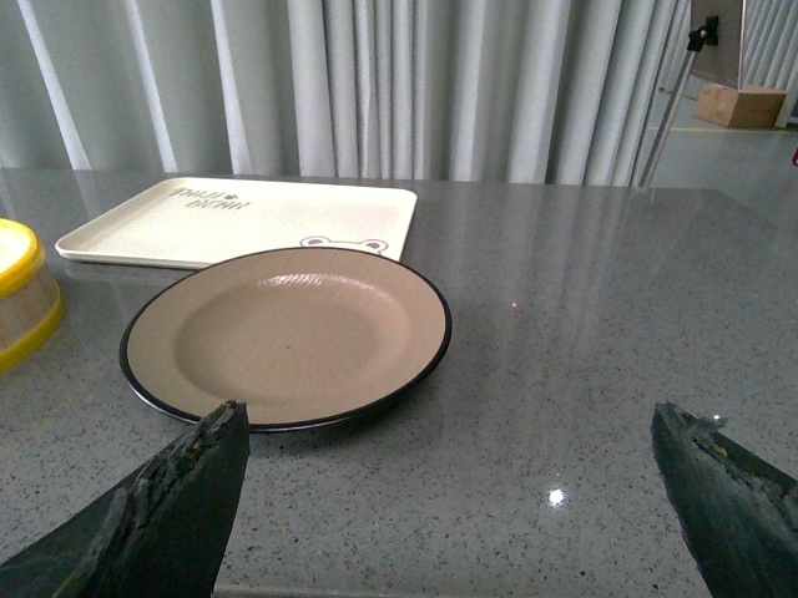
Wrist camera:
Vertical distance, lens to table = 23.6 cm
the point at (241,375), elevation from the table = 1.7 cm
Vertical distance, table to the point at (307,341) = 1.8 cm
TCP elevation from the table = 16.5 cm
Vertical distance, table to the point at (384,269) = 4.8 cm
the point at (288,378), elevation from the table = 1.7 cm
